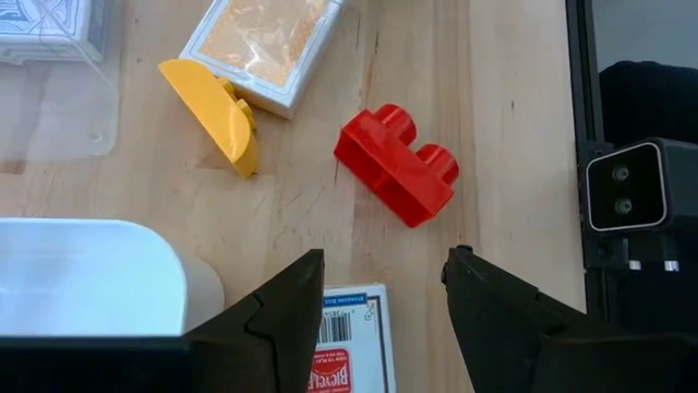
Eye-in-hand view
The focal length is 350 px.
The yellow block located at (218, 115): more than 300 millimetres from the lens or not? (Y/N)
N

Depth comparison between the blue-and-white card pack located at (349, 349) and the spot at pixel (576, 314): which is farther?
the blue-and-white card pack located at (349, 349)

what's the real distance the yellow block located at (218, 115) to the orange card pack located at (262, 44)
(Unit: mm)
around 53 millimetres

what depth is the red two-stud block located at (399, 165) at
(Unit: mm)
around 176 millimetres

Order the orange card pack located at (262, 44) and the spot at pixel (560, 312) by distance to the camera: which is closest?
the spot at pixel (560, 312)

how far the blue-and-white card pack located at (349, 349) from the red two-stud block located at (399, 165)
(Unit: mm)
around 93 millimetres

